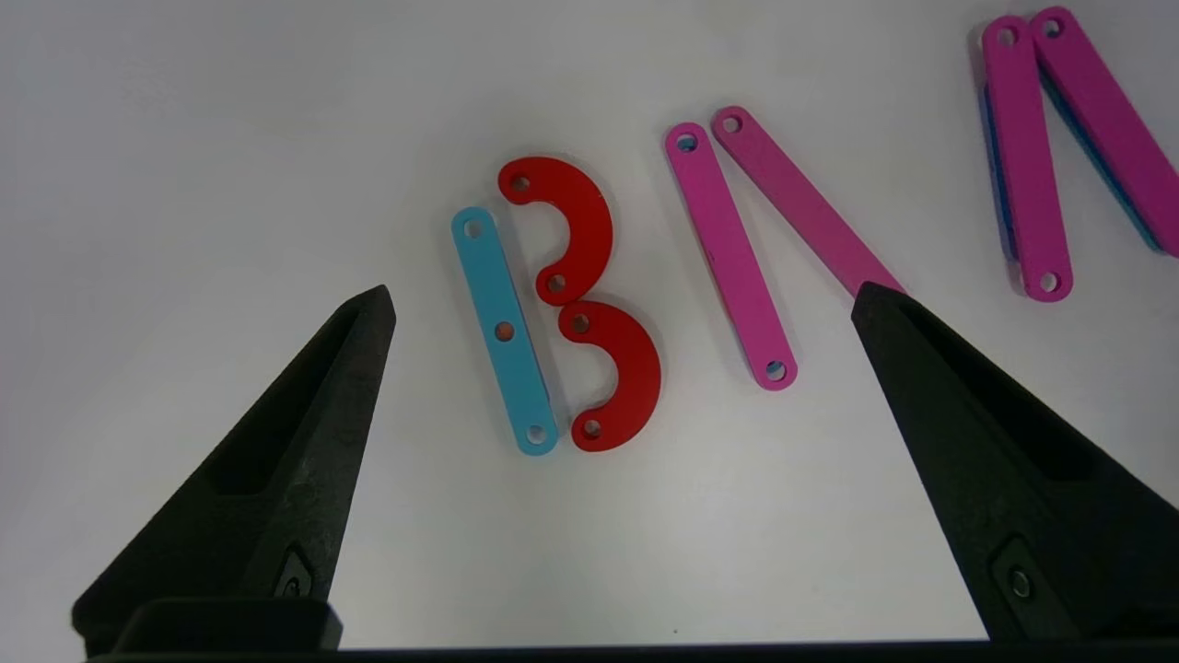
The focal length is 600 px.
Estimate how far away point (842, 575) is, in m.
0.282
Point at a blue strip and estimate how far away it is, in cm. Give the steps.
Position in the image: (472, 226)
Edge pixels: (466, 209), (543, 453)
Size in the image = √((543 - 466)² + (453 - 209)²) = 256 px
Physical size ≈ 11.9 cm
Depth = focal length × physical size / size in the image = 600 × 11.9 / 256 = 27.9 cm
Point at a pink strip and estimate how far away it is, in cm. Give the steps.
Position in the image: (714, 215)
Edge pixels: (679, 125), (782, 389)
Size in the image = √((782 - 679)² + (389 - 125)²) = 283 px
Physical size ≈ 13.3 cm
Depth = focal length × physical size / size in the image = 600 × 13.3 / 283 = 28.2 cm
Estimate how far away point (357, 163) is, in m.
0.293
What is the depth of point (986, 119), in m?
0.278
